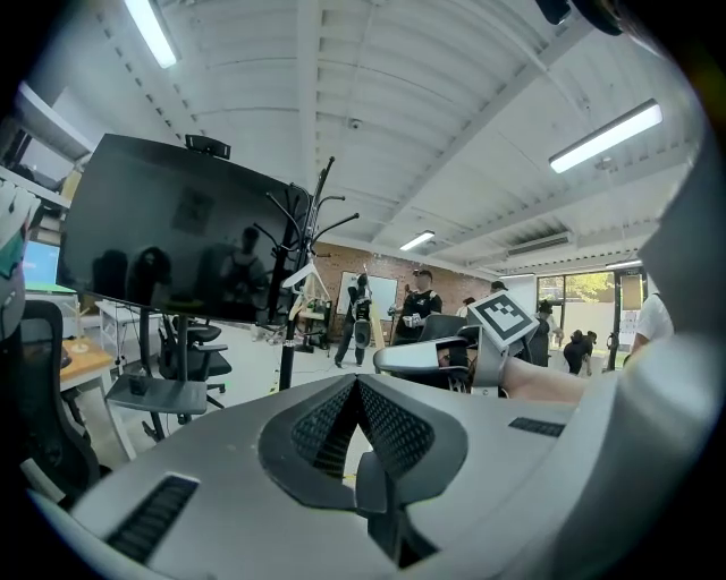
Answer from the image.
For pixel x=462, y=335 and pixel x=403, y=419, which is farther from the camera? Use a full sentence. -> Between pixel x=462, y=335 and pixel x=403, y=419, the greater distance from the camera belongs to pixel x=462, y=335.
Is pixel x=307, y=215 less than 20 in from the camera? True or false? -> false
How far away from the viewer does pixel x=454, y=357 sit? In inches, please. Use a full sentence. -> The camera is separated from pixel x=454, y=357 by 6.4 in.
From where this photo was taken, how far away is pixel x=431, y=357? In inches, please. Use a full sentence. -> In camera coordinates, pixel x=431, y=357 has a depth of 6.6 in.
